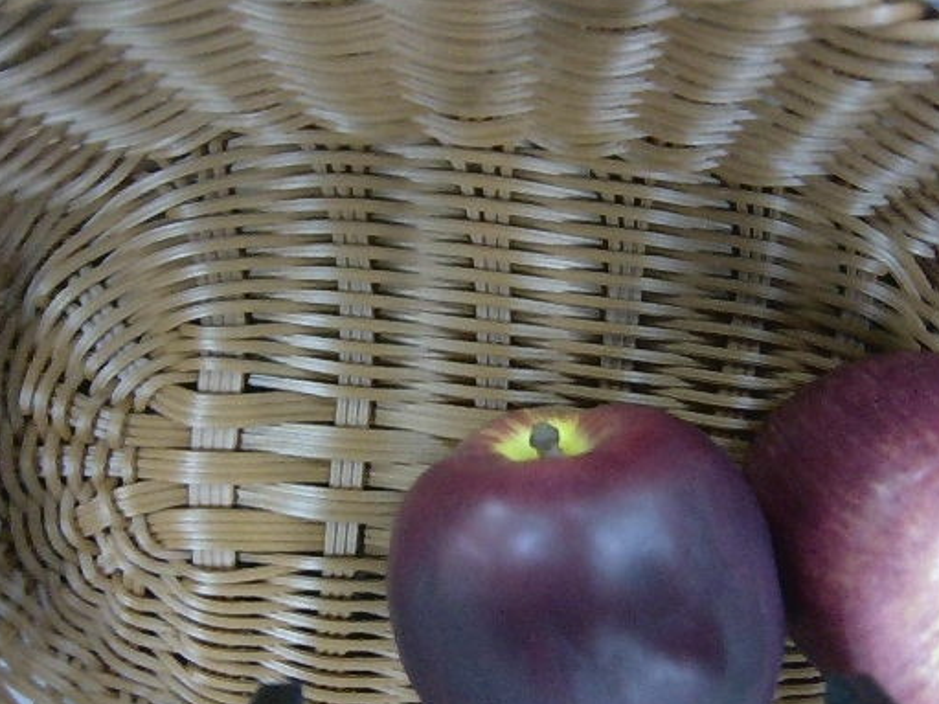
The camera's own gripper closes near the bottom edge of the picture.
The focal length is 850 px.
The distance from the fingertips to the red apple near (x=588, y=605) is 2.1 centimetres.
